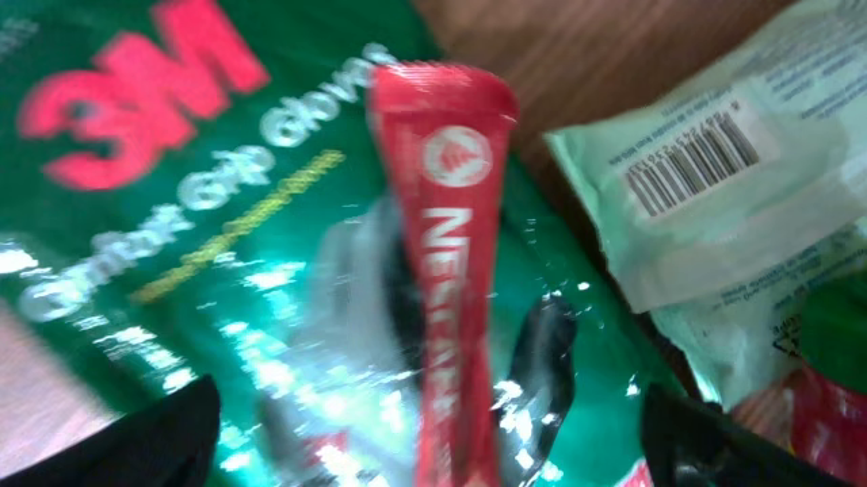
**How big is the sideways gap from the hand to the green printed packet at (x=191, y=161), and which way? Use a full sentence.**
The horizontal offset in the image from the tool tip to the green printed packet at (x=191, y=161) is 0.062 m left.

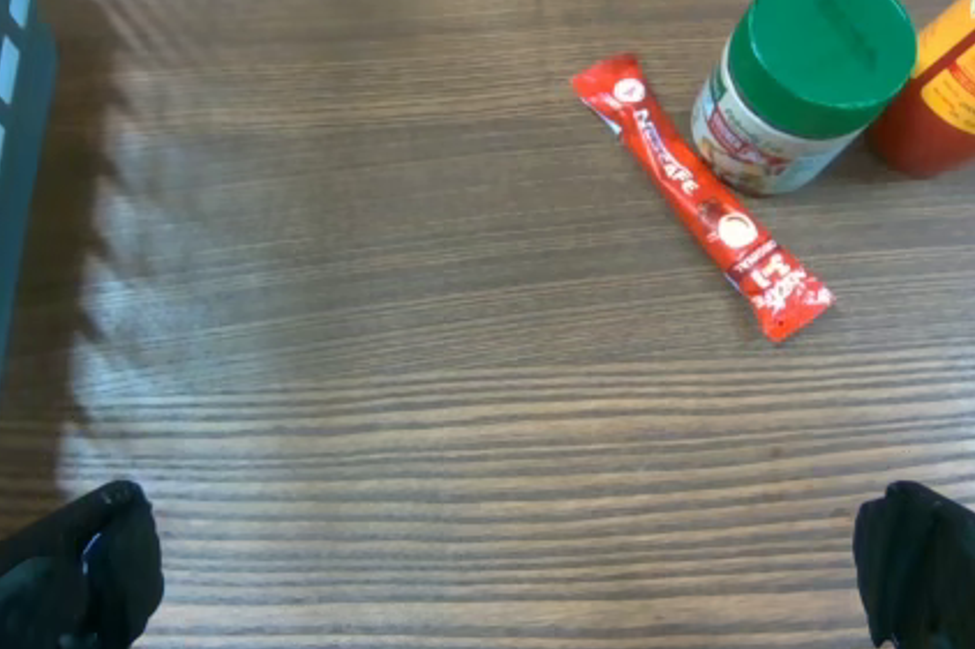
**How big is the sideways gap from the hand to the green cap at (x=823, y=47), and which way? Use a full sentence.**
The horizontal offset in the image from the tool tip to the green cap at (x=823, y=47) is 0.115 m right.

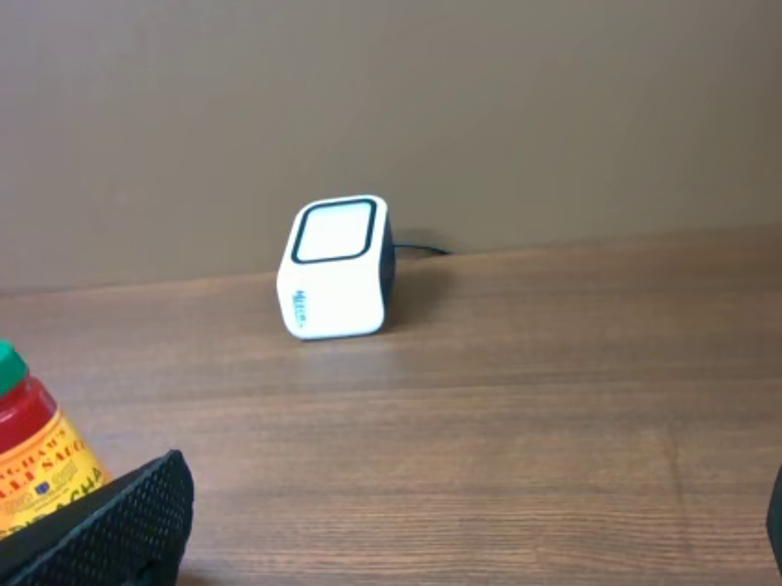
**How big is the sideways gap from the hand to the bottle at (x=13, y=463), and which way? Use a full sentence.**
The horizontal offset in the image from the tool tip to the bottle at (x=13, y=463) is 0.185 m left.

